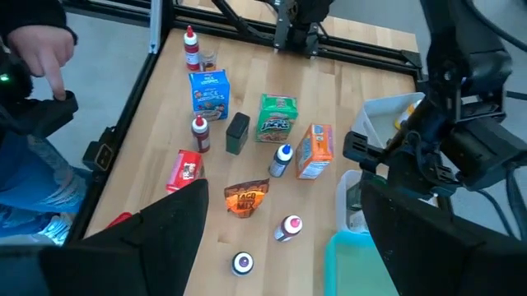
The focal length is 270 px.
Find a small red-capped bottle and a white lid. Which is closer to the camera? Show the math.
Small red-capped bottle: pixel (189, 37), depth ≈ 60.5 cm
White lid: pixel (242, 260), depth ≈ 40.8 cm
Comparison: 40.8 < 60.5
Closer to the camera: white lid
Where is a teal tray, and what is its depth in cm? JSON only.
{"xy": [356, 272], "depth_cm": 51.6}
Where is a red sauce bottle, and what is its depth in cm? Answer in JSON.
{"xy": [200, 124], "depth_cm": 50.3}
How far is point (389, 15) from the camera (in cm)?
228.3
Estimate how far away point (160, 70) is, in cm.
67.5
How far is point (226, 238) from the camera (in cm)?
51.2
